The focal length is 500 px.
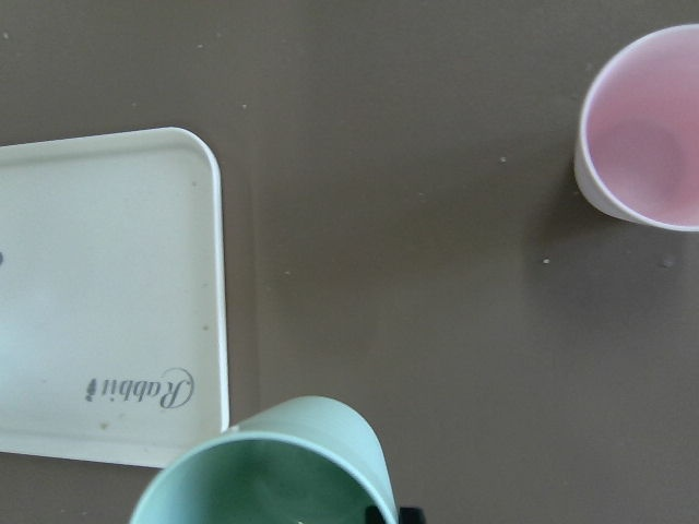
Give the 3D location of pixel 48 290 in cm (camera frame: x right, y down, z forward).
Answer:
(-22.0, 2.2, 36.6)

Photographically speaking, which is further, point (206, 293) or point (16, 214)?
point (16, 214)

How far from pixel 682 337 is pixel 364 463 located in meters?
0.178

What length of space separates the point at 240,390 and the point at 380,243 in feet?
0.432

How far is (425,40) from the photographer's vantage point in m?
0.294

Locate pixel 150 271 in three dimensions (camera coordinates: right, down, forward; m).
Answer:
(-0.136, 0.007, 0.343)

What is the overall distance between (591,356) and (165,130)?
0.965ft

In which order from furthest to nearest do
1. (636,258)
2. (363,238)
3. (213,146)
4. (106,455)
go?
(106,455) > (213,146) > (363,238) > (636,258)

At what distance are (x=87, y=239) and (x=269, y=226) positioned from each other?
13.9 centimetres

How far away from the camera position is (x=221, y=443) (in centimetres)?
18.8

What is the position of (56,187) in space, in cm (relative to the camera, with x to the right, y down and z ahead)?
(-21.3, -5.3, 36.4)

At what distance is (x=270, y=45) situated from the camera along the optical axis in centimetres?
32.0

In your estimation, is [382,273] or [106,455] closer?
[382,273]

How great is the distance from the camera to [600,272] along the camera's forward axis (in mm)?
270

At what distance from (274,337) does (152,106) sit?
17.8cm

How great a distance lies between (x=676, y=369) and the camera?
26.0cm

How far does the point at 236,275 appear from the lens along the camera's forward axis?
32.7 centimetres

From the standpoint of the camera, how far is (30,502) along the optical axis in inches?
14.70

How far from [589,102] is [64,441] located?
15.44 inches

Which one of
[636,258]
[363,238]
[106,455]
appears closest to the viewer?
[636,258]

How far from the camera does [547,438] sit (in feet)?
0.910

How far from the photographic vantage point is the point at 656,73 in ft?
0.707

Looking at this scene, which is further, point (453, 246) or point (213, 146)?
point (213, 146)
